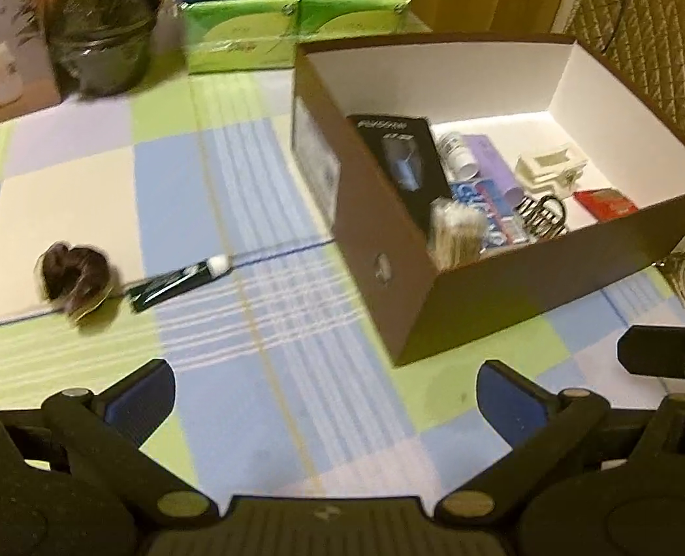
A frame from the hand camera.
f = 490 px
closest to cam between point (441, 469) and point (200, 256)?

point (441, 469)

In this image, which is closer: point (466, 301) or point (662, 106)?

point (466, 301)

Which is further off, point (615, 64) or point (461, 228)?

point (615, 64)

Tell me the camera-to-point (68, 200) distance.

~15.6 inches

